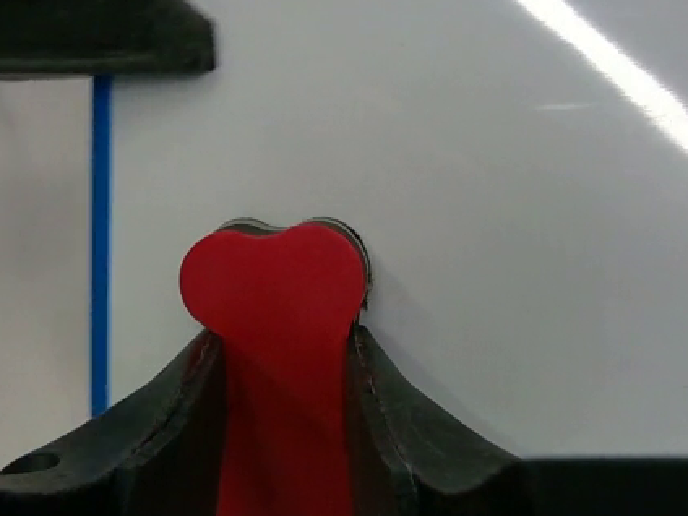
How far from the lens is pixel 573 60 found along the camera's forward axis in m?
0.135

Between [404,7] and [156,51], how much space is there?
0.060 metres

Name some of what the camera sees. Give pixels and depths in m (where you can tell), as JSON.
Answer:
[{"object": "board", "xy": [518, 189], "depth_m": 0.141}, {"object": "eraser", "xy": [273, 385]}]

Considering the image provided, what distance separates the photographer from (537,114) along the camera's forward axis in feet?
0.451

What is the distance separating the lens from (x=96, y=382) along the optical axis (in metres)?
0.183

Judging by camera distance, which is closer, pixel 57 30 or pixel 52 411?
pixel 57 30

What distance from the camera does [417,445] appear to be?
81mm

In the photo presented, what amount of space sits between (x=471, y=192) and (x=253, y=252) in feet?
0.165

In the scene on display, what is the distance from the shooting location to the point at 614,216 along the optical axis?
137 mm

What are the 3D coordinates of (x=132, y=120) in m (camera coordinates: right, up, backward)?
(-0.056, 0.036, -0.166)

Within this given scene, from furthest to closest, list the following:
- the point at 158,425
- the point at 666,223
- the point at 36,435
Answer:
the point at 36,435 → the point at 666,223 → the point at 158,425

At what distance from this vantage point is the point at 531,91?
13.7 centimetres

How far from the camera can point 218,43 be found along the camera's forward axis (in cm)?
15.8

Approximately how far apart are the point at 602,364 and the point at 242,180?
9.5 centimetres

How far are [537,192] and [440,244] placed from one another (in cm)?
2.4

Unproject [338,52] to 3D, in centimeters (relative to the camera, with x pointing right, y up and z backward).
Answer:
(-0.1, 4.9, -15.2)

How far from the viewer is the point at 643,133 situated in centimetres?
13.3

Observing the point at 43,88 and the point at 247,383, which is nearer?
the point at 247,383
